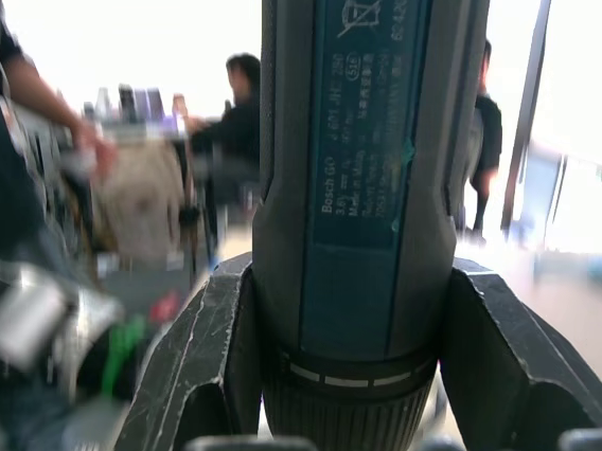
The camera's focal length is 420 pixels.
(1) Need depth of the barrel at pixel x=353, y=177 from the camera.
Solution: Approximately 61 millimeters.
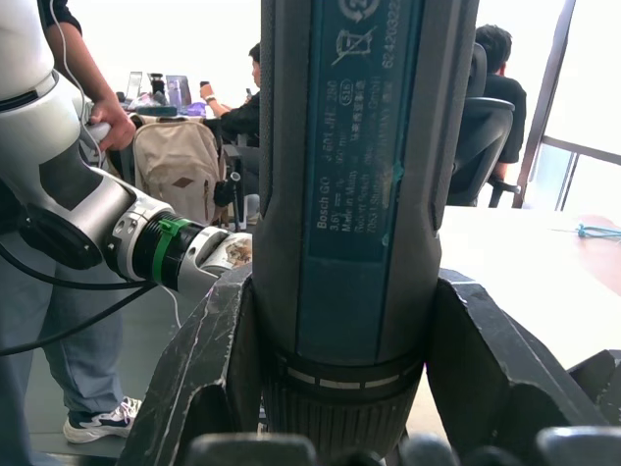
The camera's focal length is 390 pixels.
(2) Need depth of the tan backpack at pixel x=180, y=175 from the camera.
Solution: Approximately 1227 millimeters.
